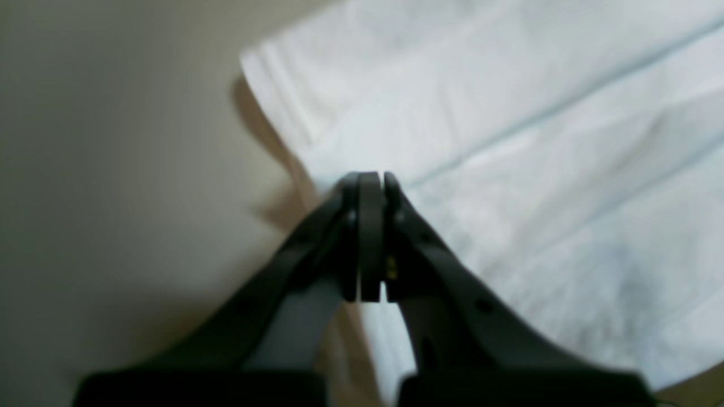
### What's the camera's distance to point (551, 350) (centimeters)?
5.4cm

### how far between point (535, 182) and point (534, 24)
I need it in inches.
3.0in

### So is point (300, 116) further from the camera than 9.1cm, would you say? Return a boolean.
true

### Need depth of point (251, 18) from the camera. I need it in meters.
0.163m

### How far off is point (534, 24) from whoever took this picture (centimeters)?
14.8cm

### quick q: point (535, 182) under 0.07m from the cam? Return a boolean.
false

